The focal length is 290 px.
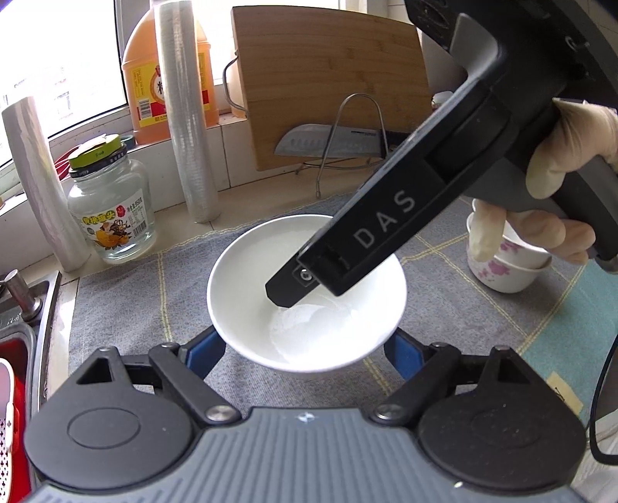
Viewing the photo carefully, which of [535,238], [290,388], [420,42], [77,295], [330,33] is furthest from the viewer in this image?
[420,42]

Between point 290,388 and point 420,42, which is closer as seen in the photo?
point 290,388

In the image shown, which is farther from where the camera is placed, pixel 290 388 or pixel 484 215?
pixel 290 388

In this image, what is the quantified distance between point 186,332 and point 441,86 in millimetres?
691

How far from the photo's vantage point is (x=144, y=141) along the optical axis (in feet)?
1.165

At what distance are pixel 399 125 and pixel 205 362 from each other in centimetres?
46.9

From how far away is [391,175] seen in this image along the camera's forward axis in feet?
0.217

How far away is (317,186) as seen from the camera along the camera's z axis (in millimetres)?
411

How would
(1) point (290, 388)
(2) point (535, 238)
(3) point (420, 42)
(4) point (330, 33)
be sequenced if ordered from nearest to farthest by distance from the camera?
(2) point (535, 238) < (1) point (290, 388) < (4) point (330, 33) < (3) point (420, 42)

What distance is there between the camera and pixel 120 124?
1.285ft

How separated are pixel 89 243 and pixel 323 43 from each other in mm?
456

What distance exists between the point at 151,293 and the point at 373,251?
0.271 m

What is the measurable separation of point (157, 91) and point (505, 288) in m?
0.495

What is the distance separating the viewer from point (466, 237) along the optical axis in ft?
1.095

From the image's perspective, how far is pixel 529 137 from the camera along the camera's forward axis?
2.81 inches

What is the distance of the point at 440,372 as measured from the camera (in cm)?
7.8

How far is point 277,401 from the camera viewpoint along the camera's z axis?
0.615 ft

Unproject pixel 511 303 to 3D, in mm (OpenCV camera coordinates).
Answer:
(217, 46, 246)

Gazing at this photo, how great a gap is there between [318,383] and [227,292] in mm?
99

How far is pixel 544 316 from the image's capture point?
0.746 feet

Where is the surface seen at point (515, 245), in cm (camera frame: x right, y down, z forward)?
(18.5, -1.2, 20.7)

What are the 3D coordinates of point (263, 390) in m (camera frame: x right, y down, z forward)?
(-0.032, 0.096, 0.194)

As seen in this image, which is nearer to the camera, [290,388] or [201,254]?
[290,388]
